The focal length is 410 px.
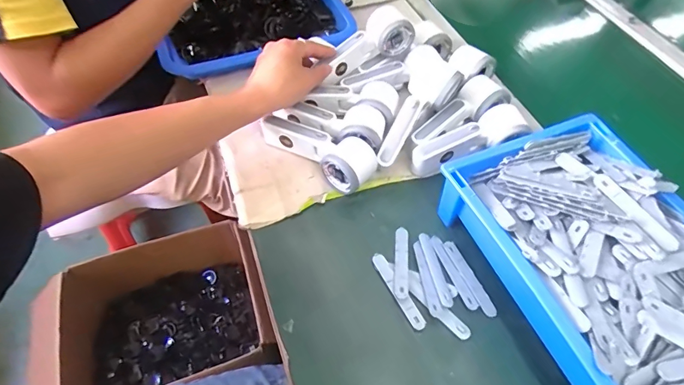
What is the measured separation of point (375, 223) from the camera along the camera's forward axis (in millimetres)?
513

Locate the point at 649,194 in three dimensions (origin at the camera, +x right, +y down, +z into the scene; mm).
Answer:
(307, 2, 409)

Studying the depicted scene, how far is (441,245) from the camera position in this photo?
494 mm

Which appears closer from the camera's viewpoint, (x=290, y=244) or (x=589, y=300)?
(x=589, y=300)

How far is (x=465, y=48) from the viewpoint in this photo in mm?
611

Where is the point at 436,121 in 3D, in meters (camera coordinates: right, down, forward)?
(0.128, -0.097, 0.556)

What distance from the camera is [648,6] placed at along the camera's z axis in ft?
2.90

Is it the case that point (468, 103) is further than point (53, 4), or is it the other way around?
point (468, 103)

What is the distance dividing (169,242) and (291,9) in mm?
586

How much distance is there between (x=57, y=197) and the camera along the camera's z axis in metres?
0.39

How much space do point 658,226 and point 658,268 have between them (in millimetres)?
43

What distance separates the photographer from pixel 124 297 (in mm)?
1002

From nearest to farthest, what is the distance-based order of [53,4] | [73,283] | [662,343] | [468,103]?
[662,343] < [53,4] < [468,103] < [73,283]

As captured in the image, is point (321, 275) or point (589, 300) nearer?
point (589, 300)

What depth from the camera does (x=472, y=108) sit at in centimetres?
57.6

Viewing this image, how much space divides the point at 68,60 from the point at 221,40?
0.736 feet

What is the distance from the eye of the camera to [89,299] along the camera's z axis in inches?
37.94

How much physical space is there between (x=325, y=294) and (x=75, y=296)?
30.37 inches

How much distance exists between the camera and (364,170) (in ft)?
1.73

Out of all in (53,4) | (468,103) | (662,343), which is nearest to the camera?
(662,343)

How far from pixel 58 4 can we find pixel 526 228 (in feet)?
1.86

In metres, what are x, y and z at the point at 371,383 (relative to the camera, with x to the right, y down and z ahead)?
(0.029, 0.189, 0.406)

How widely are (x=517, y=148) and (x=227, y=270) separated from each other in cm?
86.9
